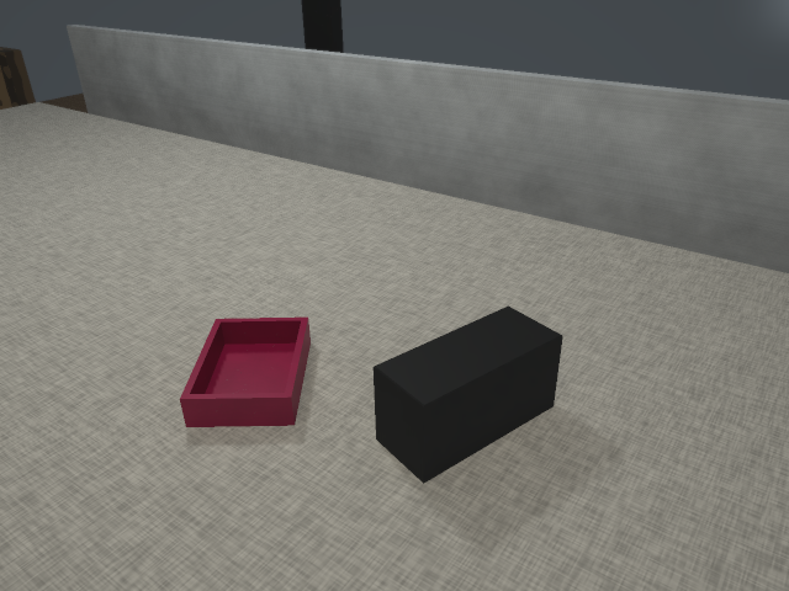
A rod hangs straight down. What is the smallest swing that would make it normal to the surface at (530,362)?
90 deg
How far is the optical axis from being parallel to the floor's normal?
60 deg
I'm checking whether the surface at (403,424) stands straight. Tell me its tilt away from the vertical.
0 deg
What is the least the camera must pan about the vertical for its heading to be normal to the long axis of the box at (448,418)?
37 deg
